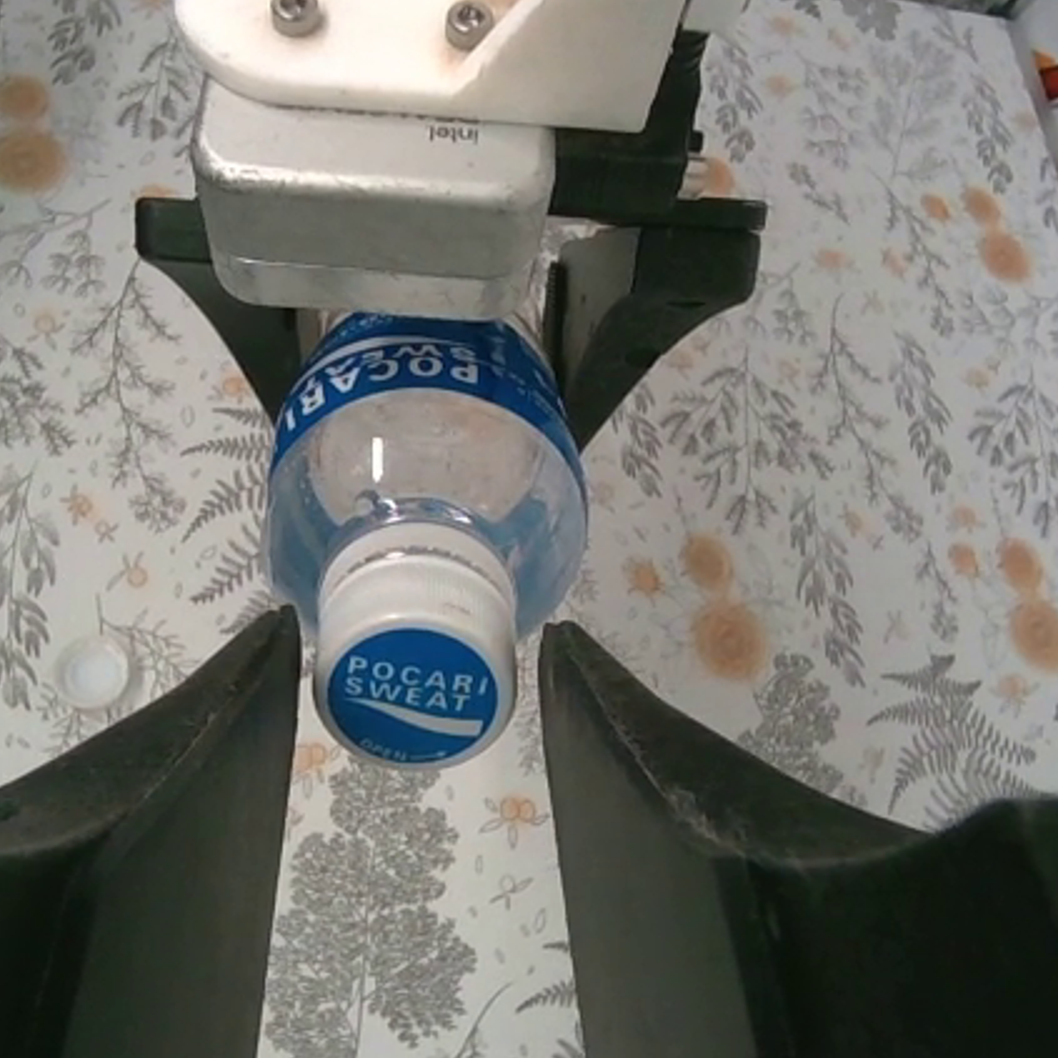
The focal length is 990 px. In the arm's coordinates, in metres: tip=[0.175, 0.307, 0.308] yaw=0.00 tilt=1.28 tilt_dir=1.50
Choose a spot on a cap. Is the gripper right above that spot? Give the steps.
Cap: pixel (413, 631)
Where the gripper would land: (418, 640)
Offset right in the picture ~ -0.004 m
Offset up in the picture ~ -0.002 m
Picture right, in the arm's axes = (cos(yaw), sin(yaw)) = (cos(0.00), sin(0.00)) = (1.000, 0.000)
Picture up, in the arm's axes = (-sin(yaw), cos(yaw)) = (0.000, 1.000)
Move = offset right * picture right + offset up * picture up = -0.004 * (1.000, 0.000) + (-0.002) * (0.000, 1.000) = (-0.004, -0.002) m
New position = tip + move = (0.175, 0.307) + (-0.004, -0.002) = (0.171, 0.305) m
Length of the move = sqrt((-0.004)**2 + (-0.002)**2) = 0.004 m
Lined up (within 0.02 m)? 0.004 < 0.02, so yes
